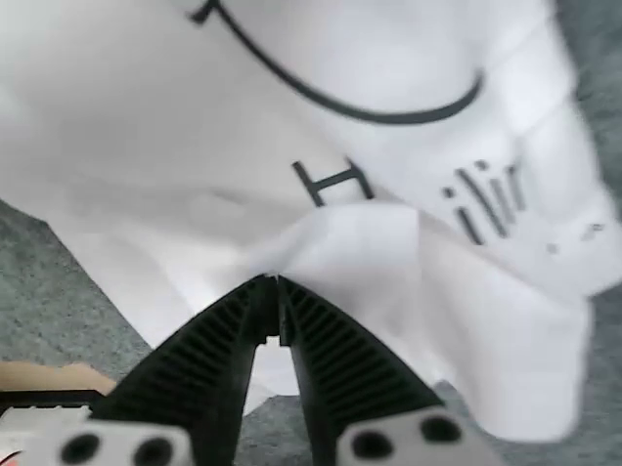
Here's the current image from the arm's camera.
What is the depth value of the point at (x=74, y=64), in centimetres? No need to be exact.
12 cm from the camera.
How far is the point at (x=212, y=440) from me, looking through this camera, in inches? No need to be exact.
It's 3 in away.
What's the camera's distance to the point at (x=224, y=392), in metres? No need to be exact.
Maybe 0.09 m.
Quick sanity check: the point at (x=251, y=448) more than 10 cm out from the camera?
Yep
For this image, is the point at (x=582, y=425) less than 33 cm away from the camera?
Yep
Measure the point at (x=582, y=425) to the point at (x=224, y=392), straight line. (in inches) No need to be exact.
They're about 7 in apart.
